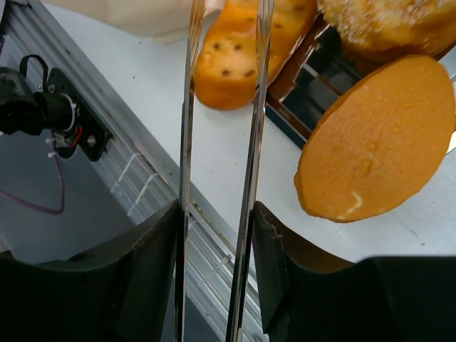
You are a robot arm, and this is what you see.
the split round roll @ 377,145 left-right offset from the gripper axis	Right by 5 inches
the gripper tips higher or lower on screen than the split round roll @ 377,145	Lower
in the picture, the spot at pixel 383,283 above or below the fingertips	Below
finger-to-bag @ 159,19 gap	9 inches
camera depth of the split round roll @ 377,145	9 inches
